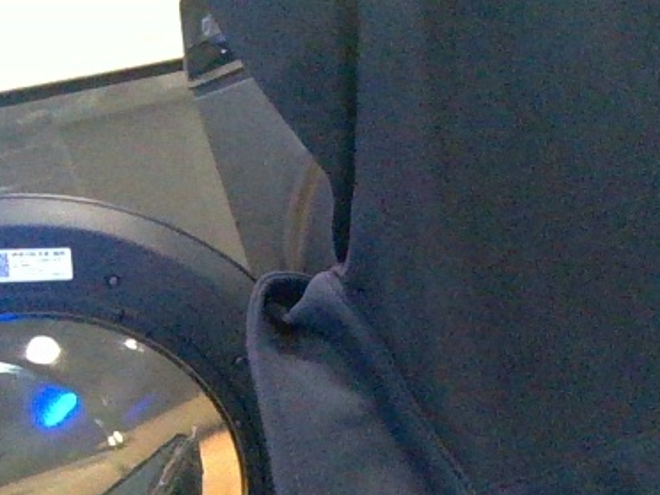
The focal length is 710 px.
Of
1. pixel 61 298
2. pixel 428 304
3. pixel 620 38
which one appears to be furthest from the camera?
pixel 61 298

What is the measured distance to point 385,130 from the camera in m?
0.250

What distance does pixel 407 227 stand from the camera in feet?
0.821

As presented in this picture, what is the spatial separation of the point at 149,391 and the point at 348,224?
374 millimetres

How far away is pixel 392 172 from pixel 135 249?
369 millimetres

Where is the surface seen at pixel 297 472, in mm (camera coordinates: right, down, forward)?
(-11, 75, 234)

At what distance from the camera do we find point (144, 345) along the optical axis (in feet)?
1.931

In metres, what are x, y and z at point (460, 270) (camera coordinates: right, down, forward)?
(0.045, 0.008, 0.239)

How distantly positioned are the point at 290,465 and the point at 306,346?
0.196ft

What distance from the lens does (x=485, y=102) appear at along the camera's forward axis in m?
0.230

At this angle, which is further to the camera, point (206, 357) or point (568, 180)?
point (206, 357)

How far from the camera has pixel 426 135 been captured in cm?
23.9

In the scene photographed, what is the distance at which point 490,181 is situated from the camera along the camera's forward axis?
0.232 meters

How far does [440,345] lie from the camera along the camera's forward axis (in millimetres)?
245

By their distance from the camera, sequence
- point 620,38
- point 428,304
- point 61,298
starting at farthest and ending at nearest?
point 61,298 > point 428,304 > point 620,38

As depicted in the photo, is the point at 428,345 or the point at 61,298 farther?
the point at 61,298

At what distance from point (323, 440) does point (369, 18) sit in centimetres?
14.8

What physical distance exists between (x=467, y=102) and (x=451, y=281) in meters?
0.060

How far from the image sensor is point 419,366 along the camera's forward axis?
0.252 metres

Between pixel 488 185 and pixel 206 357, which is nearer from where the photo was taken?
pixel 488 185

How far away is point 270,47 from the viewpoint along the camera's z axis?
0.252 meters

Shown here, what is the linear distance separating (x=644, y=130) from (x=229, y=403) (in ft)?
1.530

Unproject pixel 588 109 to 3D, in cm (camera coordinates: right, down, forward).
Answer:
(8.1, -4.4, 21.7)
